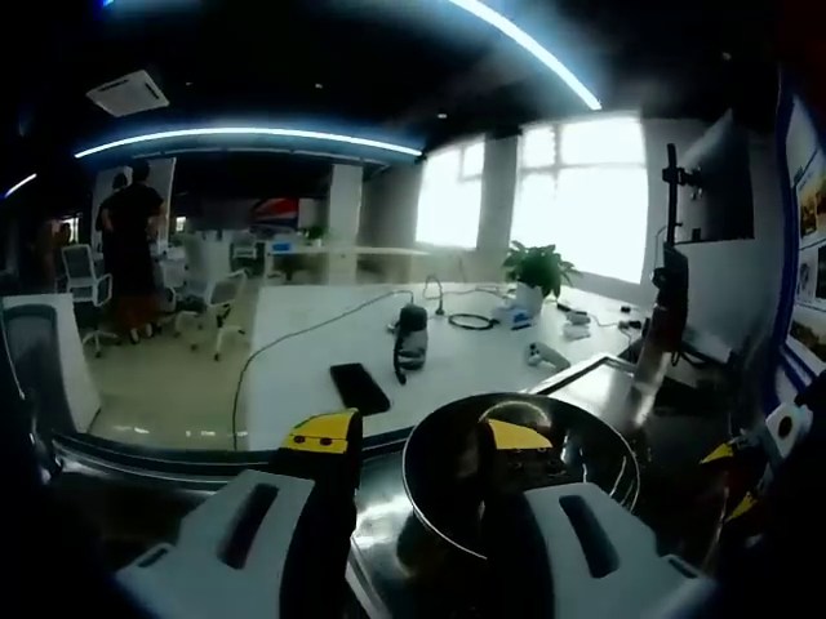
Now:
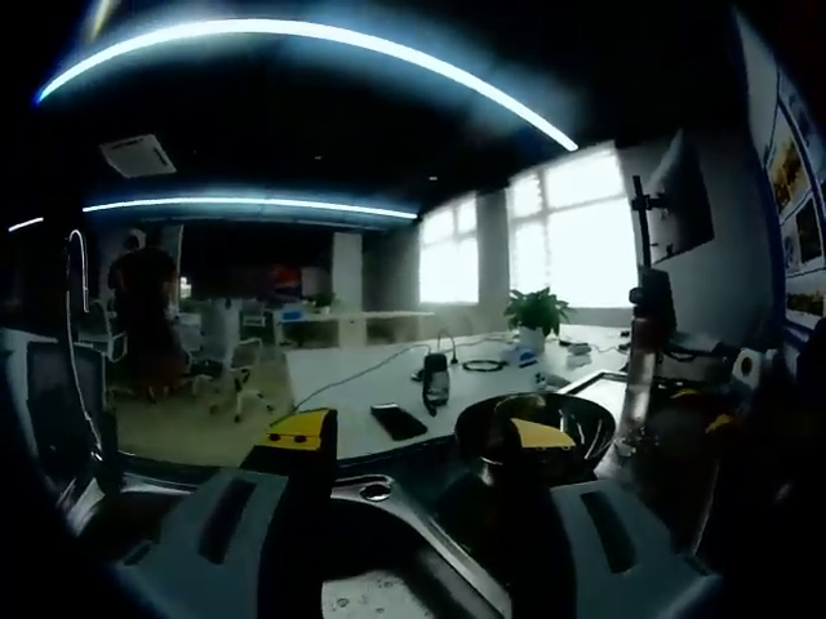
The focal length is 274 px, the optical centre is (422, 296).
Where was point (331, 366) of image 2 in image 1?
[302, 308]
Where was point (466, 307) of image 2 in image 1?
[462, 251]
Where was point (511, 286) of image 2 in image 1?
[512, 237]
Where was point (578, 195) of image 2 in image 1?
[595, 155]
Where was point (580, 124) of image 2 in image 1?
[607, 82]
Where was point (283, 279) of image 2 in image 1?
[279, 209]
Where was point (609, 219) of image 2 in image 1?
[625, 186]
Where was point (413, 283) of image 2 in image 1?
[411, 220]
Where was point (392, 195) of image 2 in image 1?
[397, 130]
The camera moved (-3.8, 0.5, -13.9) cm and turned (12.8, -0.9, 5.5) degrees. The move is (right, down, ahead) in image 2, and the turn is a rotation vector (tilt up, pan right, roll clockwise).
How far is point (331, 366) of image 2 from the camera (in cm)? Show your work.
Same point in image 1: (302, 308)
Lens distortion: too large to triangulate
Depth by eye ≈ 104.8 cm
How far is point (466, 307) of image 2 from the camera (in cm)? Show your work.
Same point in image 1: (462, 251)
Lens distortion: small
Corrected for the turn = (462, 251) rotated by (-12.8, 0.9, -5.5) degrees = (464, 309)
Parallax in x = 464 - 466 = -2 px, too small to triangulate
Depth by eye ≈ 434.6 cm
